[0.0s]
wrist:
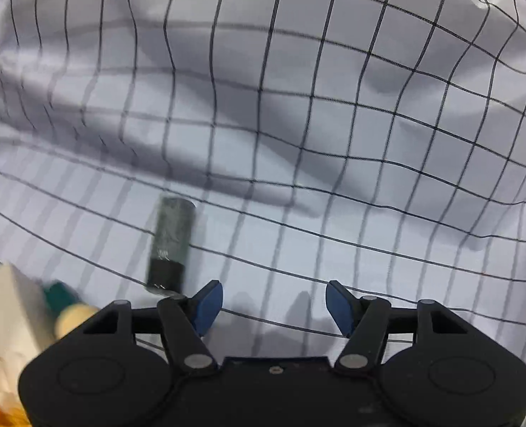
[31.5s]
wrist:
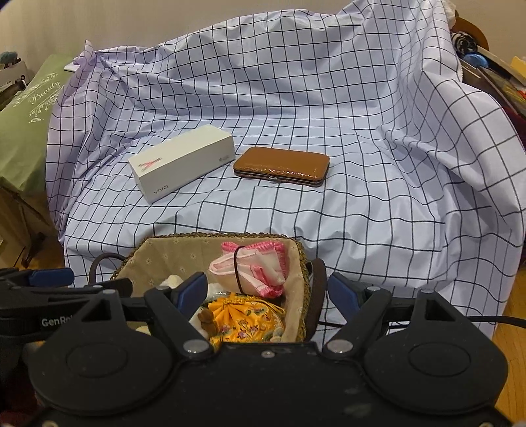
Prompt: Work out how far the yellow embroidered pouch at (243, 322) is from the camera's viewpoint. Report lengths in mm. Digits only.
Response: 229

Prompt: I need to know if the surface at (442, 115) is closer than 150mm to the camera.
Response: no

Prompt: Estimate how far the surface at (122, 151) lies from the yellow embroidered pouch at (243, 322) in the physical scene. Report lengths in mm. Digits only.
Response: 549

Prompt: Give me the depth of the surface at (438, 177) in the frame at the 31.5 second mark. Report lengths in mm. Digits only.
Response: 314

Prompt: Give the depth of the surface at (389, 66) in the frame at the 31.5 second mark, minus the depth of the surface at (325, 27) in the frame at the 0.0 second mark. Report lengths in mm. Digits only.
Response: 363

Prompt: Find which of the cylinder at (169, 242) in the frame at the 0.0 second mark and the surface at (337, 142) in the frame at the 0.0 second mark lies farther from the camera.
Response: cylinder at (169, 242) in the frame at the 0.0 second mark

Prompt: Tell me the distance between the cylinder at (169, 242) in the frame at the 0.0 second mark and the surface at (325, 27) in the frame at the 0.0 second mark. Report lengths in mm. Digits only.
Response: 153

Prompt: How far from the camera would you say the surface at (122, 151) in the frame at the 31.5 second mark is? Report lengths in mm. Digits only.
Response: 541

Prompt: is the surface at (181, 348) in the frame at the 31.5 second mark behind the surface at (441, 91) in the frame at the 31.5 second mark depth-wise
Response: no

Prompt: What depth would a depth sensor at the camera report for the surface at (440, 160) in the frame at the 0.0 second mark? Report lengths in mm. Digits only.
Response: 135

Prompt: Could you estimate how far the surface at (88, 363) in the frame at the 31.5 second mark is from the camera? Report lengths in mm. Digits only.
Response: 39

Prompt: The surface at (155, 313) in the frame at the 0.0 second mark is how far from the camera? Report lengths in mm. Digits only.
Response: 79

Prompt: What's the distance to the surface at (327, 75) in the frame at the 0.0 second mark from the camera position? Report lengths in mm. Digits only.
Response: 112

